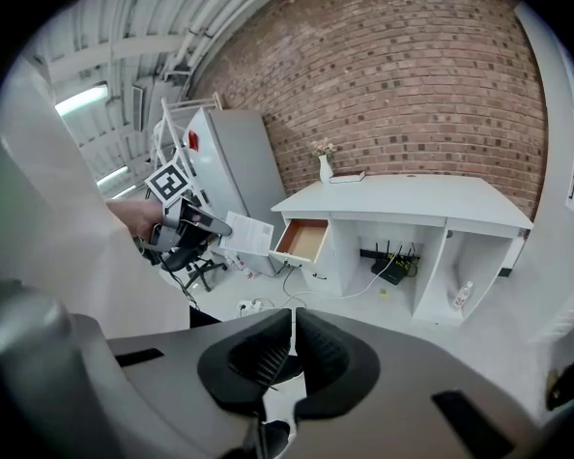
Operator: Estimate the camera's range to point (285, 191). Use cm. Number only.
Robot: 161.1
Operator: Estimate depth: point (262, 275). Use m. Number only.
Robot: 1.594
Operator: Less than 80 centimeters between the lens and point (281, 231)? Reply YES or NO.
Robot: NO
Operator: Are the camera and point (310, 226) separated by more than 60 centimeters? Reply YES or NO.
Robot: YES
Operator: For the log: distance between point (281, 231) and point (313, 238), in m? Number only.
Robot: 0.632
